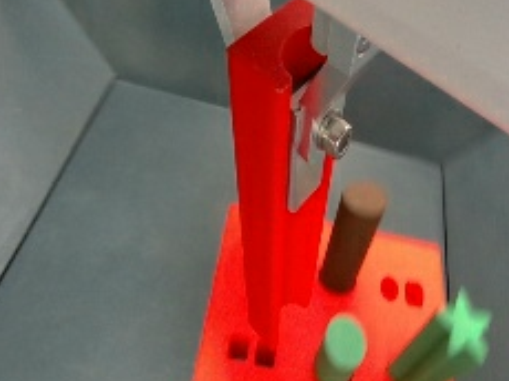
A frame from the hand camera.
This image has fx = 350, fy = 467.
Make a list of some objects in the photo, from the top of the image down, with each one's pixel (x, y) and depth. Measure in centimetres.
- brown cylinder peg: [361, 207]; 26.0 cm
- green star-shaped peg: [468, 326]; 22.4 cm

